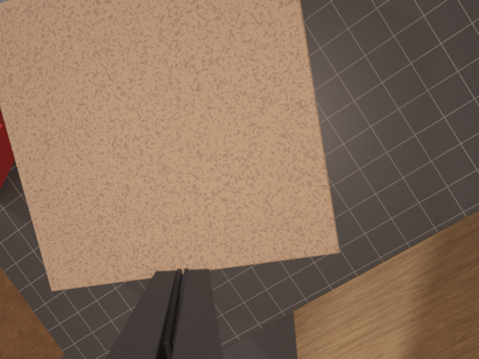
(1) The box at x=164, y=135 relative to the end effector axis, up/down, as seen from the wrist camera? Answer in a sentence.
Solution: The up/down move of the end effector in its own frame that lines it up with the box at x=164, y=135 is 1.0 inches up.
(2) Is the separation between the spot at pixel x=402, y=204 and the tool tip below 3.7 inches?
Solution: No
(3) Is the separation between the spot at pixel x=324, y=239 and the tool tip below 3 inches?
Solution: No
(4) fingers -> the spot at pixel x=408, y=148: lateral, vertical, depth? Answer in a sentence.
Solution: In the end effector's own frame, reaching the spot at pixel x=408, y=148 takes a move of 5.2 inches right, 0.3 inches up and 4.0 inches forward.
(5) If I'm looking through this camera, how far away is the box at x=164, y=135? Answer in a sentence.
Solution: The camera sees the box at x=164, y=135 at a depth of 6.9 inches.
(6) So is the box at x=164, y=135 left of the fingers, or right of them? Answer in a sentence.
Solution: With respect to the fingers, the box at x=164, y=135 is located on the left.
